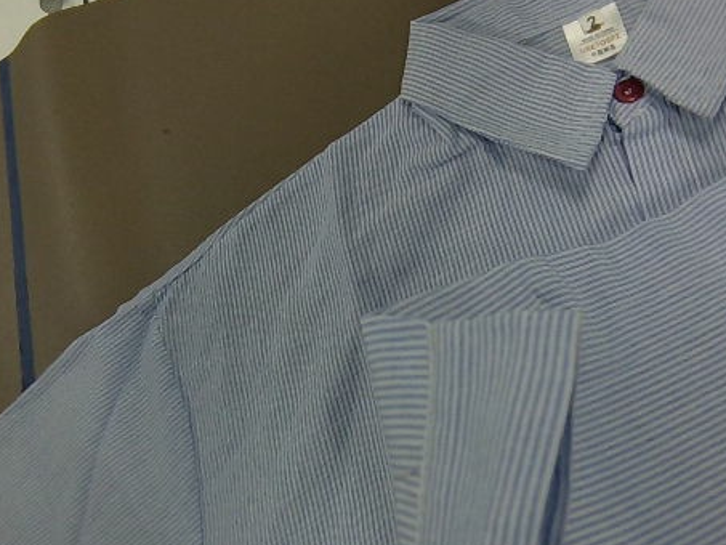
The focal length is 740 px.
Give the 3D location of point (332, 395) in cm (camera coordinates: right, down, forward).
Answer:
(-1.5, 5.9, 35.6)

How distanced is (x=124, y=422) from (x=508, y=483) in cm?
27.9

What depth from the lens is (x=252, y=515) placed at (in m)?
0.359

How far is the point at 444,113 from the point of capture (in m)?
0.362

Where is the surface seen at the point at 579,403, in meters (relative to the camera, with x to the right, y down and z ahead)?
(0.090, 0.054, 0.304)

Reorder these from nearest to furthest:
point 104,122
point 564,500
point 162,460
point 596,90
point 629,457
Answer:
point 564,500
point 629,457
point 596,90
point 162,460
point 104,122

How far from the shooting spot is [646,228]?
31.2cm

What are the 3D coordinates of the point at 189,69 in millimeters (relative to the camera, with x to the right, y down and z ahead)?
(-103, -121, 448)

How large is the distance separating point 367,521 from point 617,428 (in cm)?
11.9

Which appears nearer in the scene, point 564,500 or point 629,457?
point 564,500

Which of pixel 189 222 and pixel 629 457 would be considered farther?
pixel 189 222

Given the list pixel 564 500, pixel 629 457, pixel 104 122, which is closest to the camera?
pixel 564 500

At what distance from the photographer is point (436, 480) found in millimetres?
194

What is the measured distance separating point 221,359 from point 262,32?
0.622 feet

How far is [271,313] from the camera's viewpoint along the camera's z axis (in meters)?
0.384

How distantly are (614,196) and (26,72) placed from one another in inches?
15.70

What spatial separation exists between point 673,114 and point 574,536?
7.24 inches

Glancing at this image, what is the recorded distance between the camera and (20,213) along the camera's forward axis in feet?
1.573

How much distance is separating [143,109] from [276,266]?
0.147m

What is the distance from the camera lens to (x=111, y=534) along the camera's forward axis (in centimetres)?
39.0

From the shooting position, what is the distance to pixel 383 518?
13.05 inches

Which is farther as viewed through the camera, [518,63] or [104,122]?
[104,122]

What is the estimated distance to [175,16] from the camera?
464mm
